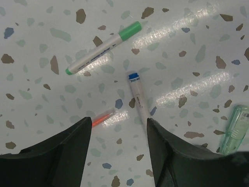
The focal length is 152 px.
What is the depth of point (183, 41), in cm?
20.8
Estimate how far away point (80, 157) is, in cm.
11.0
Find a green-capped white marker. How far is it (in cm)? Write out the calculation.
Position in the image: (103, 47)
Edges: (66, 72), (140, 24)
Size in the image = √((140 − 66)² + (72 − 24)²) = 88 px
Actual size ≈ 12.2 cm
Distance = focal length × actual size ÷ size in the image = 152 × 12.2 ÷ 88 = 21.1 cm
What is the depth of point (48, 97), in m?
0.24
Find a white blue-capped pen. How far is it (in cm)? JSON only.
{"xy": [138, 95], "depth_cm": 21.4}
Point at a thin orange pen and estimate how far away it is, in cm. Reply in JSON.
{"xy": [102, 117], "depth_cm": 23.8}
